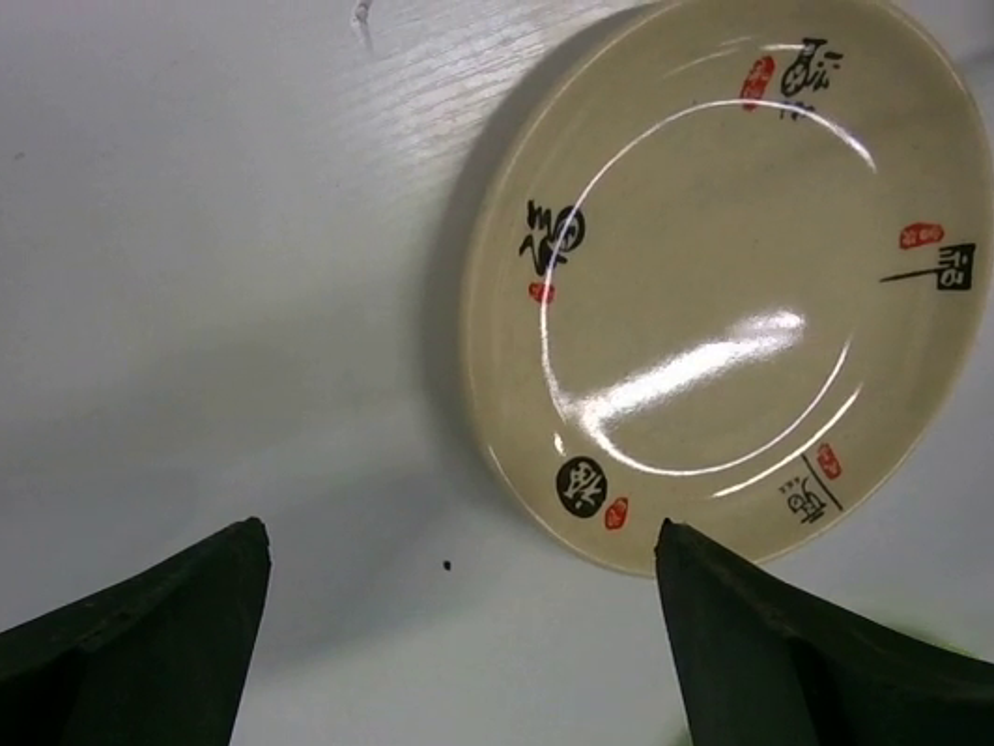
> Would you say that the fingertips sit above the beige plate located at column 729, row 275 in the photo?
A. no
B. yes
A
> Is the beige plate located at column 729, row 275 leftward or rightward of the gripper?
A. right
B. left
A
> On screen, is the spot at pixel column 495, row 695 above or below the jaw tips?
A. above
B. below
B
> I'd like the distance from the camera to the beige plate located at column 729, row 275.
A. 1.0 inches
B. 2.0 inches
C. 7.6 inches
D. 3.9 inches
C
